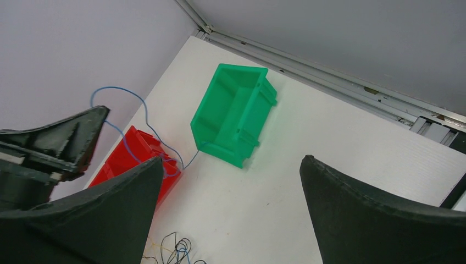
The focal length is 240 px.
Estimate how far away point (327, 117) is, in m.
0.418
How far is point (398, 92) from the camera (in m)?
0.390
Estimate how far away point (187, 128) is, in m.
0.594
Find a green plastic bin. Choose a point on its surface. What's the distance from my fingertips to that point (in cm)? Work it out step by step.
Where the fingertips would meet: pixel (227, 159), depth ≈ 14.9 cm
Green plastic bin: pixel (238, 101), depth ≈ 53.7 cm
Forward = object depth - fingertip depth = 53.7 - 14.9 = 38.8 cm
Right of the fingertips ≈ 2.1 cm
Down from the fingertips ≈ -8.6 cm
Distance = sqrt(forward^2 + right^2 + down^2) = sqrt(38.8^2 + 2.1^2 + (-8.6)^2) = 39.8 cm
